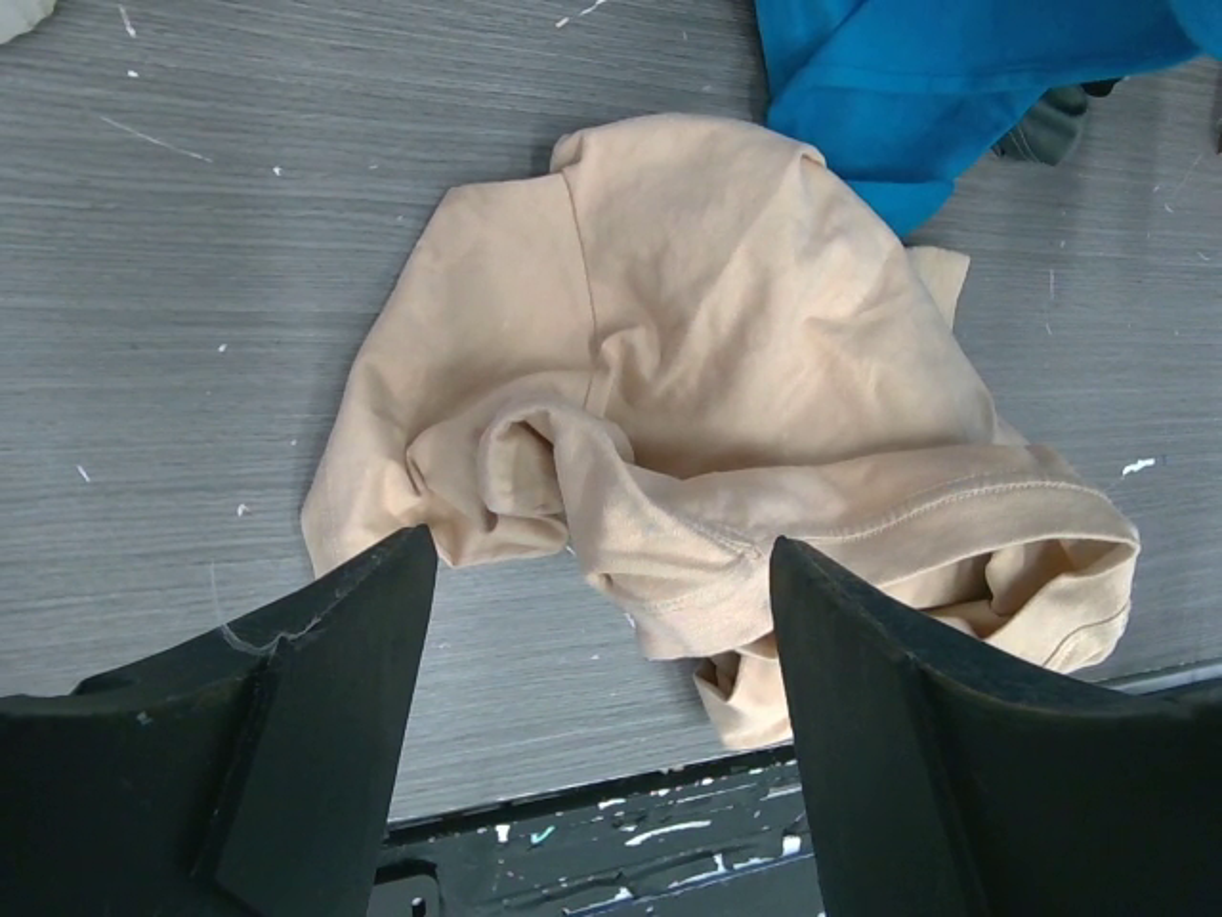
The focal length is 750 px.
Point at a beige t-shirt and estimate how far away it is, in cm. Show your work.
Pixel: (726, 344)
Opposite edges: (393, 290), (1128, 597)
Apparent size = √((1128 - 393)² + (597 - 290)²) = 797 px
Real size ≈ 30.9 cm
Distance = focal length · real size / apparent size = 750 · 30.9 / 797 = 29.1 cm
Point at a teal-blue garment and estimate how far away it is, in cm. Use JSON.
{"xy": [955, 77], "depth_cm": 32.7}
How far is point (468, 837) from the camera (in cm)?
36.2
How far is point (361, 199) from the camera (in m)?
0.306
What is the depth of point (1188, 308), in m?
0.498
